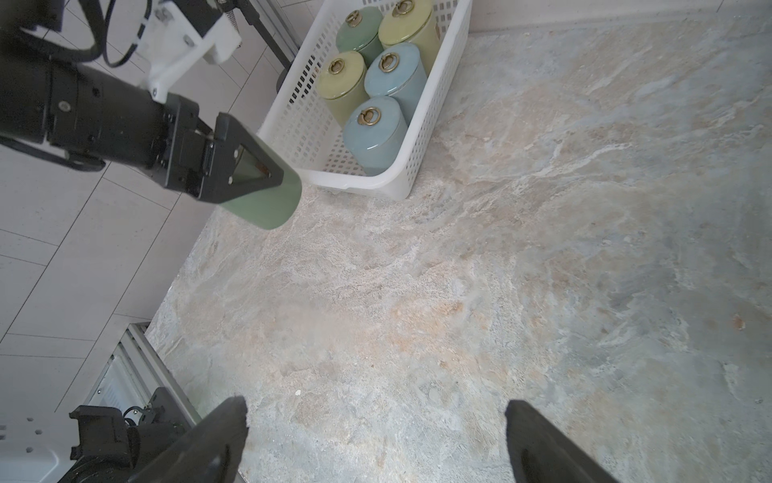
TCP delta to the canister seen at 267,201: 12.1 centimeters left, then 0.2 centimeters up, then 22.9 centimeters forward
